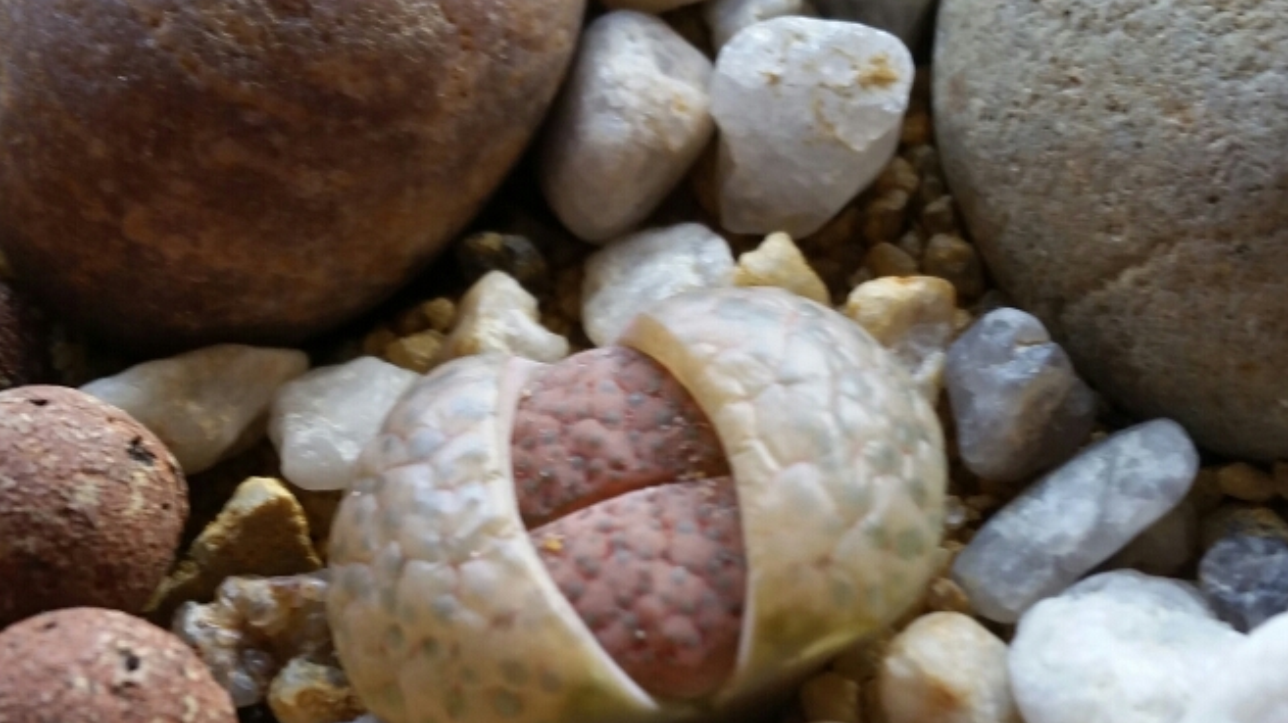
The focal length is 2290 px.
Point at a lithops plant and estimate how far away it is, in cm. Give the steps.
Location: (636, 530)
Edges: (336, 635), (936, 424)
Size in pixels = sqrt((936 - 336)^2 + (635 - 424)^2) = 636 px
Actual size ≈ 2.5 cm
Distance = focal length * actual size / size in pixels = 2290 * 2.5 / 636 = 9.0 cm
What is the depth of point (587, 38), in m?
0.109
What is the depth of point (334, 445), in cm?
10.3
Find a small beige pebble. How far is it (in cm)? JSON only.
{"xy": [953, 692], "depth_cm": 9.3}
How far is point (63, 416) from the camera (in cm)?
9.5
